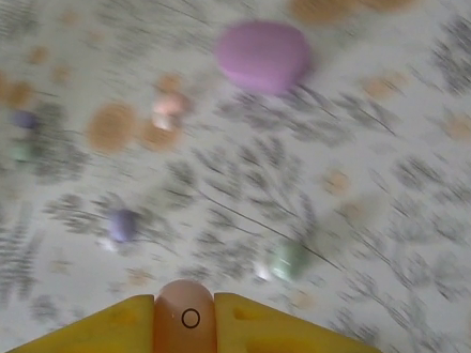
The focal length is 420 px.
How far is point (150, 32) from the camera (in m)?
0.327
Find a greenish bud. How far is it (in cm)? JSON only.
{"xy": [288, 259], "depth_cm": 21.7}
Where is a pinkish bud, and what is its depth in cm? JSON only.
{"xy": [170, 106], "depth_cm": 28.1}
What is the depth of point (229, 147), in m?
0.267
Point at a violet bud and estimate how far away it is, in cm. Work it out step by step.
Pixel: (120, 224)
Endpoints: (109, 225), (136, 225)
Apparent span = 136 − 109 = 27 px
Real span ≈ 1.7 cm
Depth = focal length × real span / apparent span = 420 × 1.7 / 27 = 26.4 cm
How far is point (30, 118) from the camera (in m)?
0.332
